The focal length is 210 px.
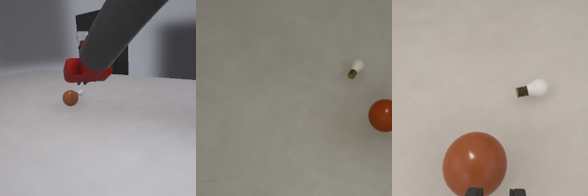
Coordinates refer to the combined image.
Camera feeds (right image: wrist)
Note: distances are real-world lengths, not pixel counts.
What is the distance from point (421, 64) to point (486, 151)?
0.774 ft

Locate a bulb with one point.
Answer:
(533, 89)

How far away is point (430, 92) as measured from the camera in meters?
0.310

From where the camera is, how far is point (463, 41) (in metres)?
0.385

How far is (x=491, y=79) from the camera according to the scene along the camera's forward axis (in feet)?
1.005

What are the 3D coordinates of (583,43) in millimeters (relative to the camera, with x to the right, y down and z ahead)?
(155, -90, 329)

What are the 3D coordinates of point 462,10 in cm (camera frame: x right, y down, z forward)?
(-6.1, -19.8, 47.3)

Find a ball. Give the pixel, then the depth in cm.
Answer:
(474, 163), 16.8 cm

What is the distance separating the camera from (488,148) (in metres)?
0.176

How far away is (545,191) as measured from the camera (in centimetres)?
19.4

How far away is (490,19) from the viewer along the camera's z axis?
16.84 inches

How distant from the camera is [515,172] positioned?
8.35 inches

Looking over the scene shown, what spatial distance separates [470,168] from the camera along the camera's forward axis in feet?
0.549
